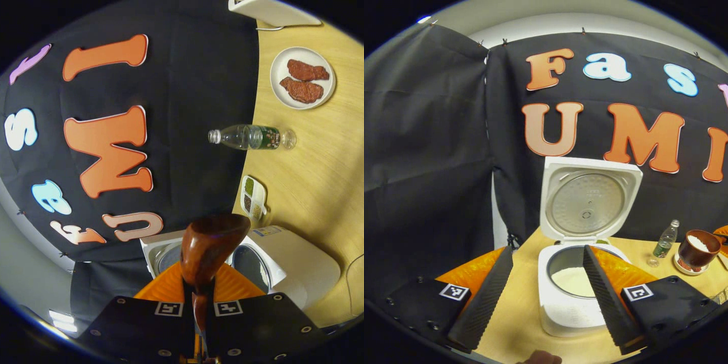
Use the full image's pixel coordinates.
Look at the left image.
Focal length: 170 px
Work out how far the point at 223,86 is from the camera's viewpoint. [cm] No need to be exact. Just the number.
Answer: 43
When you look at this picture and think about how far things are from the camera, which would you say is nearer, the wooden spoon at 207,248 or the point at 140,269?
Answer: wooden spoon at 207,248
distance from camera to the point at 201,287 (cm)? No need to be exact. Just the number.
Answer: 9
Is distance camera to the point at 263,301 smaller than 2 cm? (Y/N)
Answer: N
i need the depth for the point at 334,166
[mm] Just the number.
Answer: 221
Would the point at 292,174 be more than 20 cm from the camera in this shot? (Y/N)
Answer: Y
